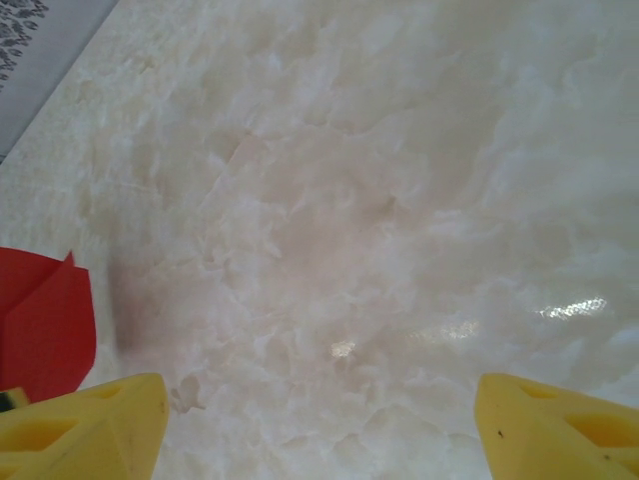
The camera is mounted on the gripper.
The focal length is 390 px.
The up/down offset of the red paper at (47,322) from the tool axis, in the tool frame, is 4.5 in down.
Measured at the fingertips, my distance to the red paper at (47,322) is 11.9 in.
